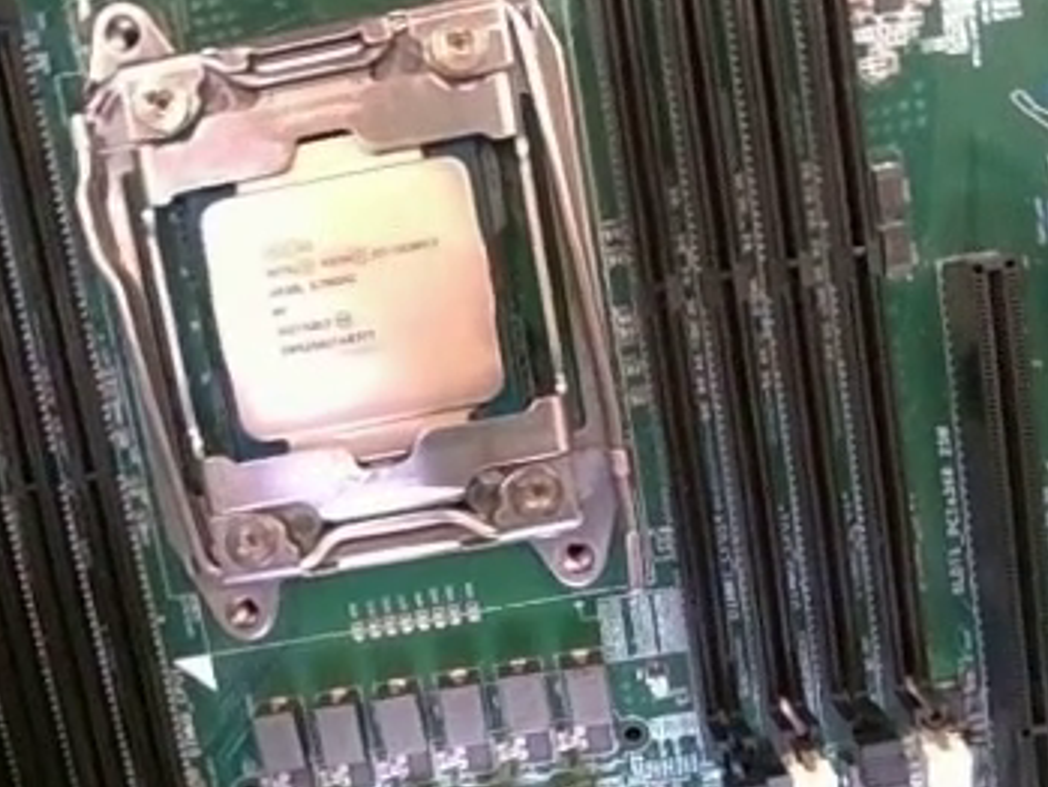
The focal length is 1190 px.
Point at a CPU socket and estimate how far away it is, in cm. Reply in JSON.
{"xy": [334, 214], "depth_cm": 18.0}
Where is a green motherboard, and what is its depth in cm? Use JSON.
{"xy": [896, 584], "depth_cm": 18.9}
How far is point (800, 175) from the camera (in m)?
0.179
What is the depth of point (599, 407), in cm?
18.7
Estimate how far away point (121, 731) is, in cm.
20.3
